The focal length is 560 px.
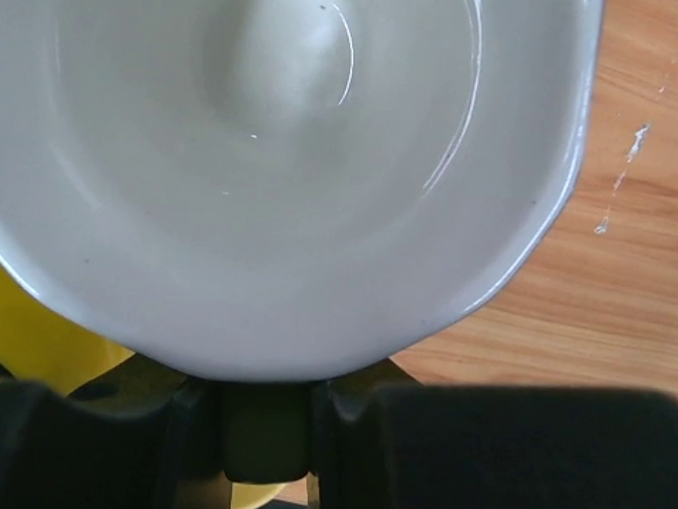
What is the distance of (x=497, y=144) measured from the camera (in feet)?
0.266

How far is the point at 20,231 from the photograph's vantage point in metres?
0.070

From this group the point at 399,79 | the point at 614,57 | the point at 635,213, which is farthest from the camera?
the point at 635,213

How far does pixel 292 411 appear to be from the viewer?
87 mm

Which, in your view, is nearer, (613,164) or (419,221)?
(419,221)

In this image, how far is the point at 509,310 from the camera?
0.705ft

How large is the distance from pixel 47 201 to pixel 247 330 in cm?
3.3

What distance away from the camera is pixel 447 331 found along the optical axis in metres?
0.214

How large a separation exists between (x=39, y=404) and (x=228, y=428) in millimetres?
54

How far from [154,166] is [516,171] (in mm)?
57

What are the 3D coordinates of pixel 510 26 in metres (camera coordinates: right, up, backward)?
(0.024, 0.032, -0.078)

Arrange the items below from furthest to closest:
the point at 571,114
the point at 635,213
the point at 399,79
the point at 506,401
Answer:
the point at 635,213 → the point at 399,79 → the point at 571,114 → the point at 506,401

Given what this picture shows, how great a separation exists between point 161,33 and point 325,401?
0.069 meters

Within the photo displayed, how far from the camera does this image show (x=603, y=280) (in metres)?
0.217

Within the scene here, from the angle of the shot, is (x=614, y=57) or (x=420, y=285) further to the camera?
(x=614, y=57)

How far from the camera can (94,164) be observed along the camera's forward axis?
3.26 inches

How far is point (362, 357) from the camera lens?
0.079m

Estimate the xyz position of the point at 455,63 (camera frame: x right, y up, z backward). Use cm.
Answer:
(1.9, 3.1, -8.8)

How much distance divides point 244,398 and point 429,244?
0.037 m

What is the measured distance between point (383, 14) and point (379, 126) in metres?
0.020

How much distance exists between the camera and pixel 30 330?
0.380 ft

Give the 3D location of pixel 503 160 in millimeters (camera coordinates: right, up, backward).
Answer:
(23, 13, -80)

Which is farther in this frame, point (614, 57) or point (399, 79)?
point (614, 57)
